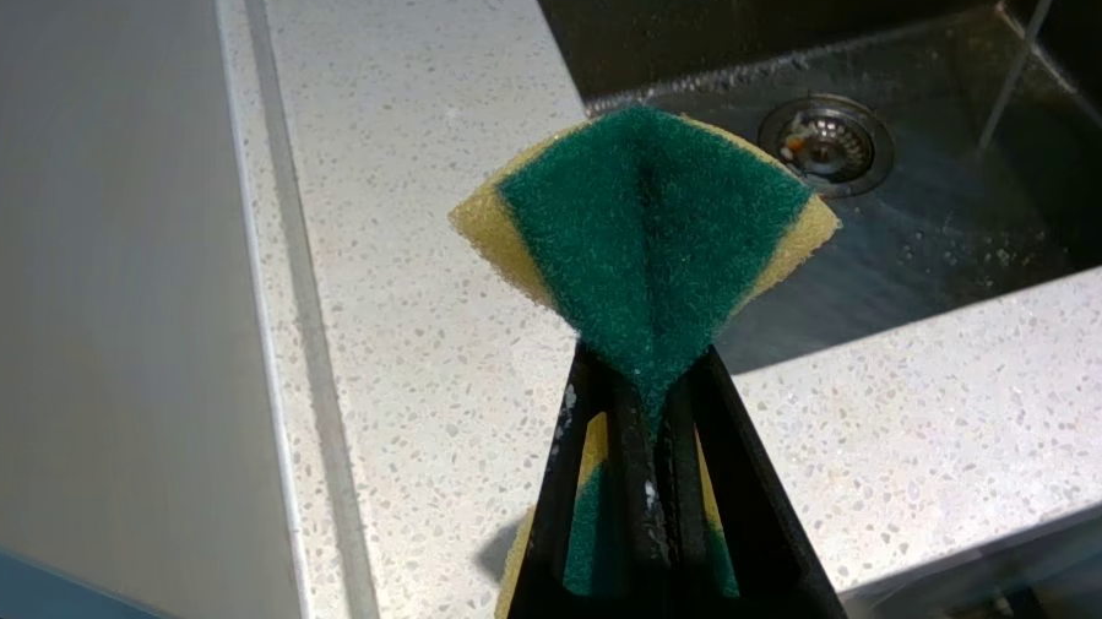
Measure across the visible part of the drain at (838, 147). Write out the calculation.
True span ~ 11.4 cm
Endpoints: (785, 104), (880, 181)
Span in the image = sqrt((880 - 785)**2 + (181 - 104)**2) = 122 px
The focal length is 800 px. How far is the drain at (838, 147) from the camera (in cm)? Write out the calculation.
Distance from the camera = focal length * true span / span in the image = 800 * 11.4 / 122 = 74.8 cm
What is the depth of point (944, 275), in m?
0.630
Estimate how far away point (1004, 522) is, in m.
0.322
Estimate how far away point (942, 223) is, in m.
0.657
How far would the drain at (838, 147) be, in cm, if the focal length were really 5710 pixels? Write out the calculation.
Distance from the camera = focal length * true span / span in the image = 5710 * 11.4 / 122 = 533.6 cm
